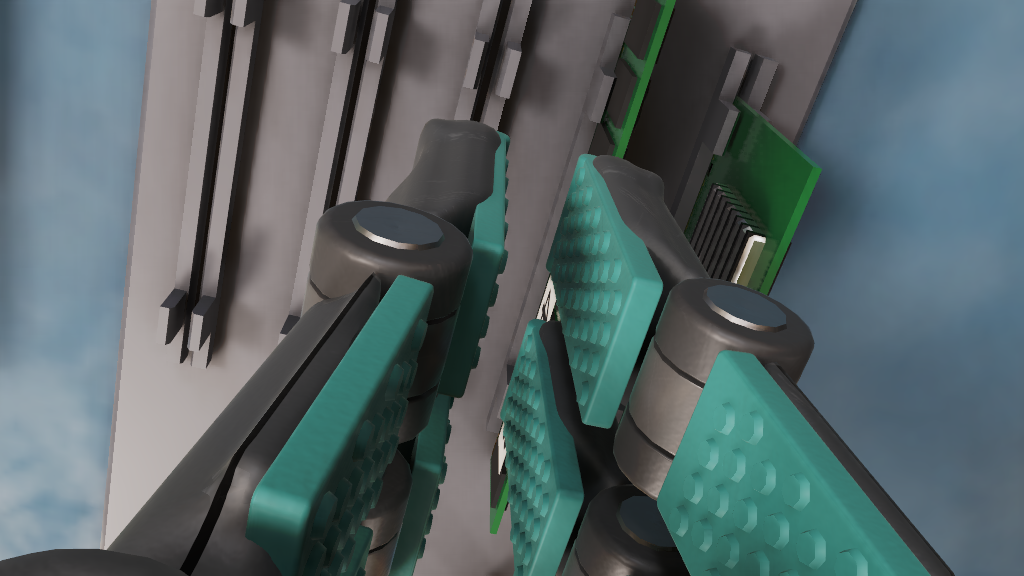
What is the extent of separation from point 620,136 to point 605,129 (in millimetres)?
14

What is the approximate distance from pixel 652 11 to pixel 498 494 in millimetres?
117

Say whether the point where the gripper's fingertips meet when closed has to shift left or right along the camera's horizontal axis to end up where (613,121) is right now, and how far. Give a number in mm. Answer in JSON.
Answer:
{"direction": "right", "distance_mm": 21}

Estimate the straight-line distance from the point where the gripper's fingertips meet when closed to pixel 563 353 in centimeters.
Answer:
1.2

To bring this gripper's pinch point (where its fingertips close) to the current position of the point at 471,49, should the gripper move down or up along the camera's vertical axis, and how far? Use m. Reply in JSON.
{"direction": "up", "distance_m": 0.058}

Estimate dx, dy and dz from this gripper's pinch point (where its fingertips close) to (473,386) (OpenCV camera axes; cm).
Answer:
(-0.9, 1.9, 10.1)

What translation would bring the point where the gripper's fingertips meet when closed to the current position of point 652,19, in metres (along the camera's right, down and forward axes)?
(0.027, -0.058, 0.035)

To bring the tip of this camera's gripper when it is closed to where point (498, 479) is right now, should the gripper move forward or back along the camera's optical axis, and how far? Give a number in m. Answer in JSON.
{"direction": "forward", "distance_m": 0.082}

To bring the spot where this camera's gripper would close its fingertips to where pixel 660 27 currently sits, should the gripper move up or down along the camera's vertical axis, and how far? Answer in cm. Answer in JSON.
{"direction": "up", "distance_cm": 5.5}

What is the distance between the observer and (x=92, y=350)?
230 mm

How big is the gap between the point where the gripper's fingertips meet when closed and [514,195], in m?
0.084

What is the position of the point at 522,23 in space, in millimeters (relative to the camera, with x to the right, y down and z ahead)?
(2, -57, 186)

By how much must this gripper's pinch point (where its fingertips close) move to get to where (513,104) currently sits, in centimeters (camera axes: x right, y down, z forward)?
(0.1, -4.9, 6.9)

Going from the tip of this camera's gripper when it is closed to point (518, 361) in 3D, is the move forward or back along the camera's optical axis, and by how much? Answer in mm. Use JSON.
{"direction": "forward", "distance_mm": 19}

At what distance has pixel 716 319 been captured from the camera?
87 millimetres

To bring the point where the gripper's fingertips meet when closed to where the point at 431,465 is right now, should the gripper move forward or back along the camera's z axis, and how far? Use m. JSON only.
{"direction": "back", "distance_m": 0.024}

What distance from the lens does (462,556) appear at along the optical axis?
254mm

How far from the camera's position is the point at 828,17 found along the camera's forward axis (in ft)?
0.627

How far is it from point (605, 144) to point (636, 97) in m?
0.014

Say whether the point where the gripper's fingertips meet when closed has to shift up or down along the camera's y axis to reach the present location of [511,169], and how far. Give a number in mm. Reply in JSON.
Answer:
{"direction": "up", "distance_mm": 35}
